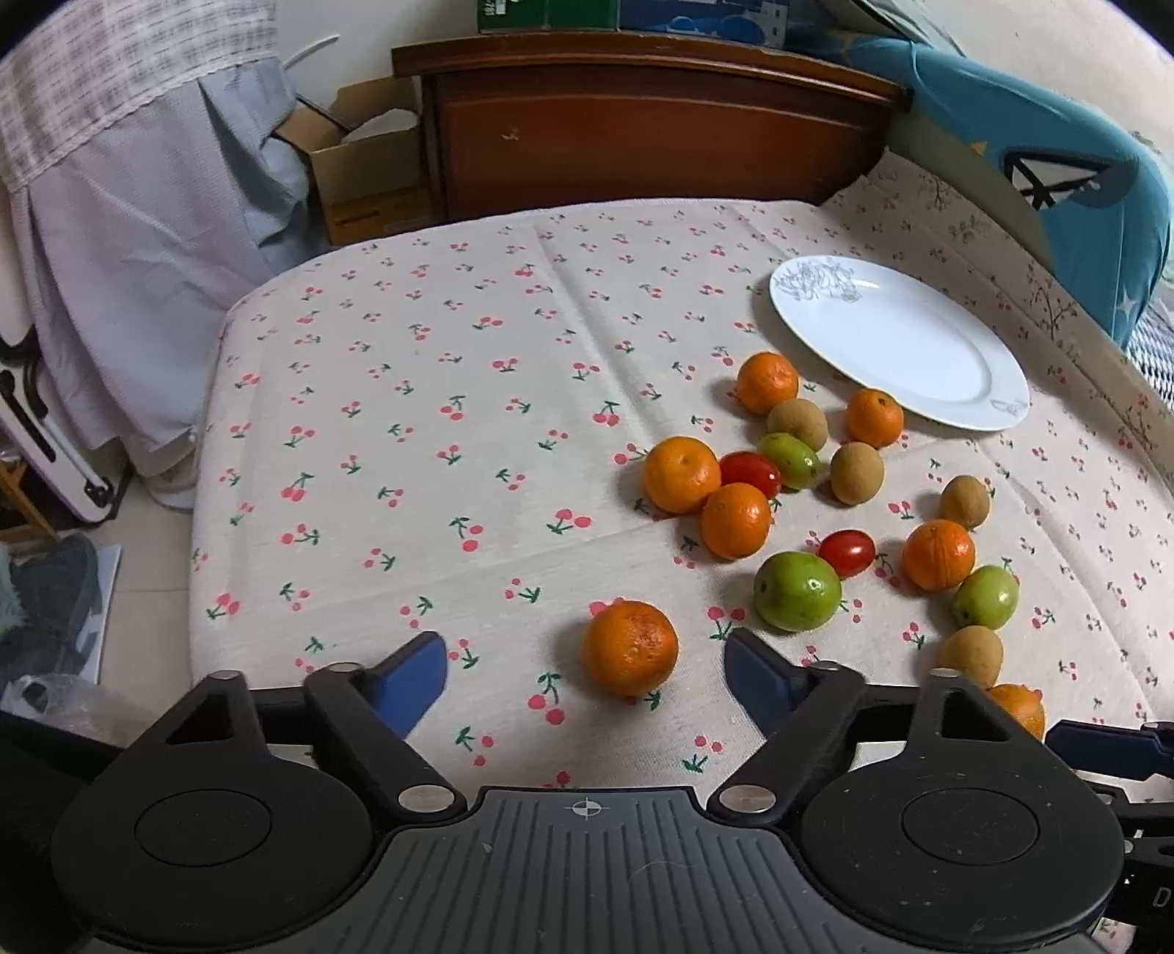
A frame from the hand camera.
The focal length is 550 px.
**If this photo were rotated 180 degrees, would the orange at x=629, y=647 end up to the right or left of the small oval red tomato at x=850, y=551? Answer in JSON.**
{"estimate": "right"}

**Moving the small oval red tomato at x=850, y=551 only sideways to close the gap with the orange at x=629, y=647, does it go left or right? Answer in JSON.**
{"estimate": "left"}

